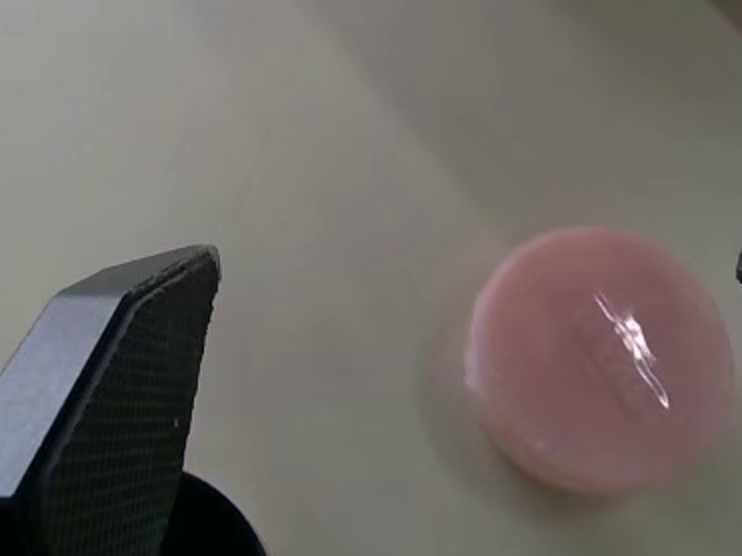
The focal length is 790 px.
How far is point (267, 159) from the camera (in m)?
0.184
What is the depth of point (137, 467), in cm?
7.3
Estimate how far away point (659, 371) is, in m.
0.164
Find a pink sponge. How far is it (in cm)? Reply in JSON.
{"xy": [599, 353], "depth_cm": 16.5}
